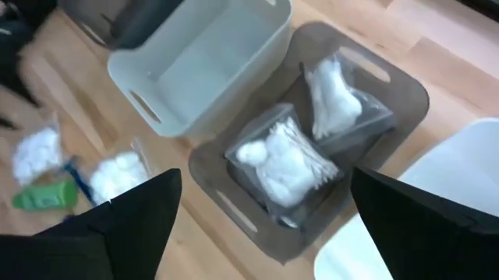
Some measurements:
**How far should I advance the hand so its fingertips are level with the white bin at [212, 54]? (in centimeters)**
about 28 cm

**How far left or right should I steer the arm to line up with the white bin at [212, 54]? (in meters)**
left: 0.06 m

